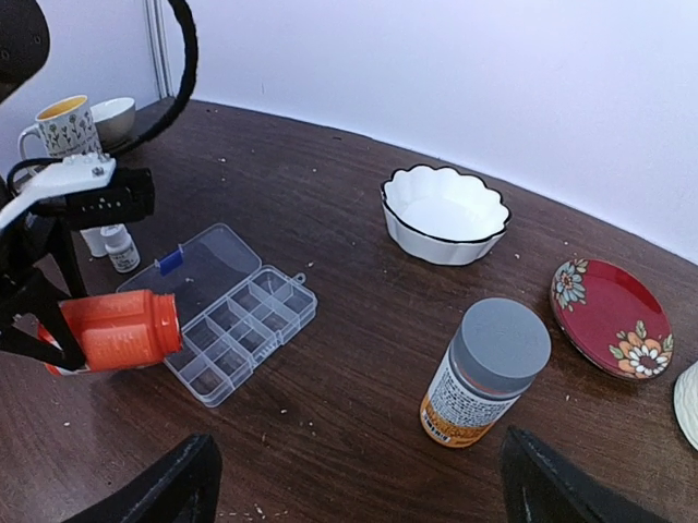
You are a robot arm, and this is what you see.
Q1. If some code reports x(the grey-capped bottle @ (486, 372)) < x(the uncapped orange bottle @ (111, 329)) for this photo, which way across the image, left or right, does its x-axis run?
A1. Left

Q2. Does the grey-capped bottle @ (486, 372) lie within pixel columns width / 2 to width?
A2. Yes

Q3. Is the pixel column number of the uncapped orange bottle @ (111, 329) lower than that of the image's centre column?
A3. Yes

